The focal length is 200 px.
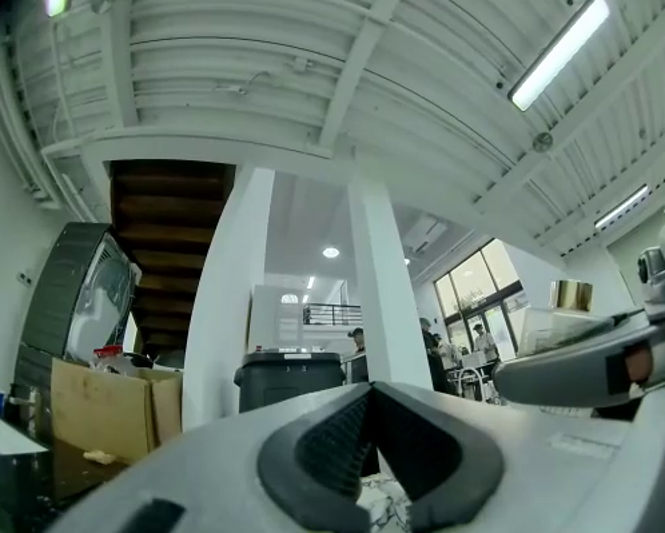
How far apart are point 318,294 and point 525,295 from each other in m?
6.321

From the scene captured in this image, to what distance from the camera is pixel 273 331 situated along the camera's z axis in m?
1.962

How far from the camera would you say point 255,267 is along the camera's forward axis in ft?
7.932

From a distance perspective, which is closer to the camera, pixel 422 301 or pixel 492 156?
pixel 492 156

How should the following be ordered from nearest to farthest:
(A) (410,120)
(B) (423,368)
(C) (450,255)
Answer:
(B) (423,368)
(A) (410,120)
(C) (450,255)

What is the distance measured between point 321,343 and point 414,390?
5.830 meters

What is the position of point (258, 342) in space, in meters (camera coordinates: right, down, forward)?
(-0.735, 0.721, 1.861)

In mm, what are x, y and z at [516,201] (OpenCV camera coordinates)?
(2299, -921, 1919)

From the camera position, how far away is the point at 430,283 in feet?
22.821

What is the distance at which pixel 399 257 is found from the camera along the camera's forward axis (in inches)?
43.21

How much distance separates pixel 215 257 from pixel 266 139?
90.3 cm

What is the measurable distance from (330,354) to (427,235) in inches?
217.58

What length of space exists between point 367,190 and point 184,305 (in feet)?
6.999

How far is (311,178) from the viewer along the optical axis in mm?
1619

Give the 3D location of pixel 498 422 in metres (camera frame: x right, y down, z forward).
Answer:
(0.058, 0.056, 0.044)

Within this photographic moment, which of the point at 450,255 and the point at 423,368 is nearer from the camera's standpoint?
the point at 423,368

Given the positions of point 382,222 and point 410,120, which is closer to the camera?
point 382,222

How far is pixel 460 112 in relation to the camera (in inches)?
49.23

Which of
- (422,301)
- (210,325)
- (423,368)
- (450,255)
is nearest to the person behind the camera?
(423,368)

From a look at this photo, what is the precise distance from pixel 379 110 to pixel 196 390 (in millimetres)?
2050

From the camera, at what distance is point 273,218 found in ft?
17.826

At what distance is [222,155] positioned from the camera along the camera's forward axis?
1394mm

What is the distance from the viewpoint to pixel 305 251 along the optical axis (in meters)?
6.507
